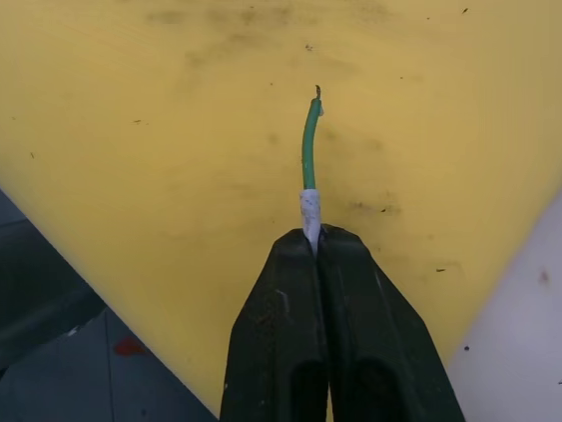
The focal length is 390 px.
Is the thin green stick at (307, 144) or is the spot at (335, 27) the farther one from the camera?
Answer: the spot at (335, 27)
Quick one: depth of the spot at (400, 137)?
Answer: about 5.1 in
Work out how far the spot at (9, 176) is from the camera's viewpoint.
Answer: about 4.6 in
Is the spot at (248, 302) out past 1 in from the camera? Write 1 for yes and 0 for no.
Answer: 1
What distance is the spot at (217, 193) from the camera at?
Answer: about 4.7 in
